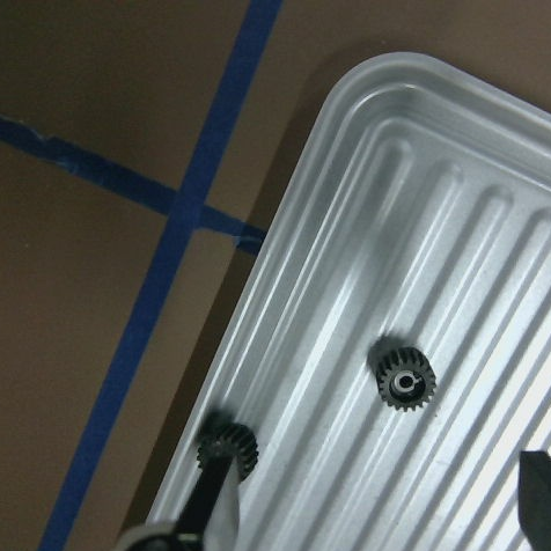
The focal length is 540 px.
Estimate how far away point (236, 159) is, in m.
0.188
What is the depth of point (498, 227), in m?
0.194
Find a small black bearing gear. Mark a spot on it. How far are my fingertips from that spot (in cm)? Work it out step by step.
Where the fingertips would meet: pixel (376, 475), depth: about 16.0 cm
Small black bearing gear: pixel (406, 379), depth: about 19.8 cm
Ahead = object depth - fingertip depth = 19.8 - 16.0 = 3.8 cm
Right of the fingertips: about 1.4 cm
Down from the fingertips: about -2.1 cm
Distance = sqrt(ahead^2 + right^2 + down^2) = sqrt(3.8^2 + 1.4^2 + (-2.1)^2) = 4.6 cm
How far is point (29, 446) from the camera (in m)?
0.214
